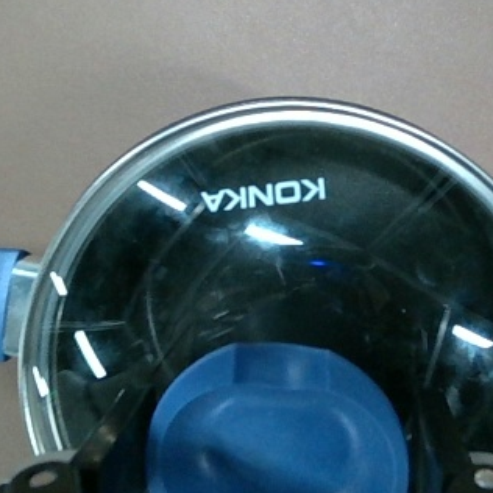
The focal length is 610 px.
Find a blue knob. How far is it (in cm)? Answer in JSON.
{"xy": [281, 429], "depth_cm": 13.2}
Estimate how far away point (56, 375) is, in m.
0.19
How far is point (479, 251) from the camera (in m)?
0.18
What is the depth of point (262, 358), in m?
0.14
